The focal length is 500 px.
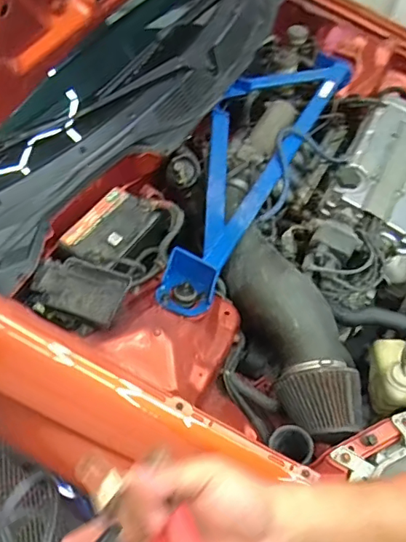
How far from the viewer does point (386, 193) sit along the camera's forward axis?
1.195 metres

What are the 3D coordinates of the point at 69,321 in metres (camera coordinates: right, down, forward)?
(-0.252, 0.095, 0.941)

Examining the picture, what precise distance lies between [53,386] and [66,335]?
0.535ft

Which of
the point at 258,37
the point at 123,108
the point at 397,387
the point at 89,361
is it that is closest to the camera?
the point at 89,361

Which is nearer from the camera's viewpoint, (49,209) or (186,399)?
(186,399)

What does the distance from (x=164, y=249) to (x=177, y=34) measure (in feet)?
2.490

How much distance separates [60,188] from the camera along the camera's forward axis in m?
1.047

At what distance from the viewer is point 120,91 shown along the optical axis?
1168mm

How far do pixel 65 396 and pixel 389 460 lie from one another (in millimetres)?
626

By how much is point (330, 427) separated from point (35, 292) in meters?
0.610

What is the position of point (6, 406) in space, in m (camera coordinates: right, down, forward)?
(-0.359, 0.248, 0.911)

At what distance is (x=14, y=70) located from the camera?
2.677ft

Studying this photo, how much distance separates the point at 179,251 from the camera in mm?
1004

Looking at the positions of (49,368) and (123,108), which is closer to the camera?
(49,368)

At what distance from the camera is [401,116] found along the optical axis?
135.5 centimetres

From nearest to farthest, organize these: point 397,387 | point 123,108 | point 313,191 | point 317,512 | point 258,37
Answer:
1. point 317,512
2. point 397,387
3. point 123,108
4. point 313,191
5. point 258,37

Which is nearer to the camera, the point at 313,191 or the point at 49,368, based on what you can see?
the point at 49,368

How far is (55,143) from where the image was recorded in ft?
4.515

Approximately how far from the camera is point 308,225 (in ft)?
3.789

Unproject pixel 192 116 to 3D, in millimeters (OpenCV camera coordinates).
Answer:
(-26, -375, 1222)

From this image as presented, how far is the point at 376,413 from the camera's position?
1.067 meters

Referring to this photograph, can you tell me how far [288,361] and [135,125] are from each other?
0.617 metres

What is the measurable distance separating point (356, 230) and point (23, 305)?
744 mm
